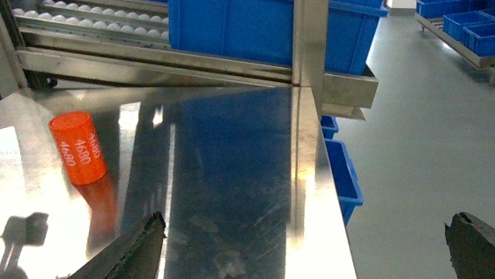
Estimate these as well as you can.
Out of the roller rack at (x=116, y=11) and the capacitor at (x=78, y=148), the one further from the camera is the roller rack.
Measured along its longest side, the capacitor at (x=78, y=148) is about 9.3cm.
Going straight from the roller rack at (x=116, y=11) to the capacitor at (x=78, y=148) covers 83.9cm.
